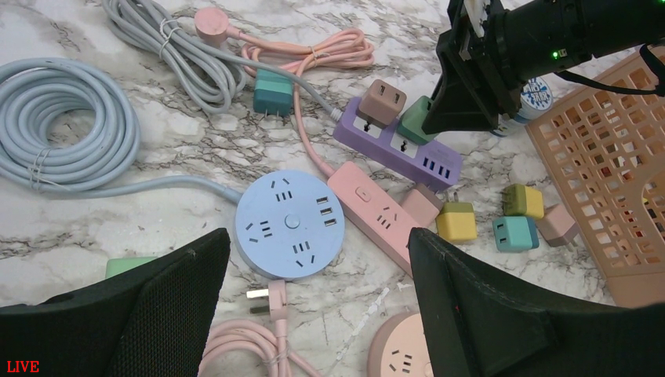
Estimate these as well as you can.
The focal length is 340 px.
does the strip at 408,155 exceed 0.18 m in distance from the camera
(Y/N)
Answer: Y
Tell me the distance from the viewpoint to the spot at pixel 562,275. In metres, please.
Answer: 0.454 m
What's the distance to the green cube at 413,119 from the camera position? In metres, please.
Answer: 0.374 m
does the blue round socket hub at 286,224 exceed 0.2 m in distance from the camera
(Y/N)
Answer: Y
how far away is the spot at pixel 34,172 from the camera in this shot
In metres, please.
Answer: 0.276 m
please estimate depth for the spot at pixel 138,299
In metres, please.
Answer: 0.078 m
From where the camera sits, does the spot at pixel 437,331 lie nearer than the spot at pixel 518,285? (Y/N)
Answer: N
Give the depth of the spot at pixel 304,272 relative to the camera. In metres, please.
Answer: 0.319 m
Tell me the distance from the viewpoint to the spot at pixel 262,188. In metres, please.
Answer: 0.332 m
